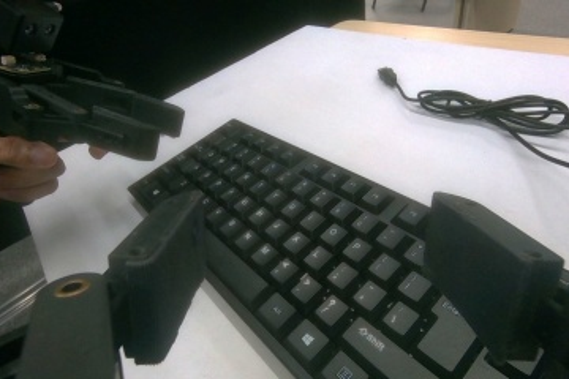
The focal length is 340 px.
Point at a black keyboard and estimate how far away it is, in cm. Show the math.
Position in the image: (315, 236)
Endpoints: (265, 342), (421, 203)
Apparent size = √((421 − 265)² + (342 − 203)²) = 209 px
Real size ≈ 12.6 cm
Depth = focal length × real size ÷ apparent size = 340 × 12.6 ÷ 209 = 20.5 cm
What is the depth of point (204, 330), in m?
0.210
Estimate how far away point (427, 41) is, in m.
0.446
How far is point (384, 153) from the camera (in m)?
0.296
